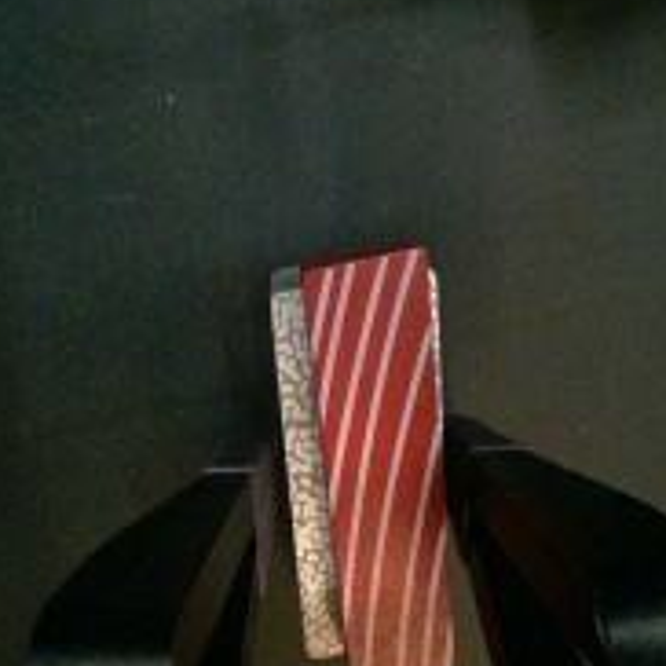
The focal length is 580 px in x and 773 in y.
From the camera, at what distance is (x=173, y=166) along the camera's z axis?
0.138 meters

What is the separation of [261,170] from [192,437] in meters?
0.054

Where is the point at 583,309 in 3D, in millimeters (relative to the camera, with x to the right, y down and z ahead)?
(65, -5, 149)

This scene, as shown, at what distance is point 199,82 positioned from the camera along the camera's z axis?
135mm

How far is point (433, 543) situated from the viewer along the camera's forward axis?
4.91 inches

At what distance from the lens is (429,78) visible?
0.453ft

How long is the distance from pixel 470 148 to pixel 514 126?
1.1 centimetres

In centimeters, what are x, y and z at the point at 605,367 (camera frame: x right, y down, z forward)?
(7.3, 0.7, 15.2)

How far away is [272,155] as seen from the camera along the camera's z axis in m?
0.139

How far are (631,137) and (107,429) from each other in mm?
143

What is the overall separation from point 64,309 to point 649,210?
0.486 feet

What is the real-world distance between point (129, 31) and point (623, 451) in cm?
15.0

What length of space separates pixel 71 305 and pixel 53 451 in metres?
0.030

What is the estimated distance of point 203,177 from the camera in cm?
13.8

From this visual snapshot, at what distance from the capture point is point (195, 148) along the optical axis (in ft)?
0.450

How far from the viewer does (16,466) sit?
0.146 meters

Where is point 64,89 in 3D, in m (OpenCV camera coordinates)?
(-0.062, -0.042, 0.133)

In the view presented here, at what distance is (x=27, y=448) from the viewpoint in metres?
0.146
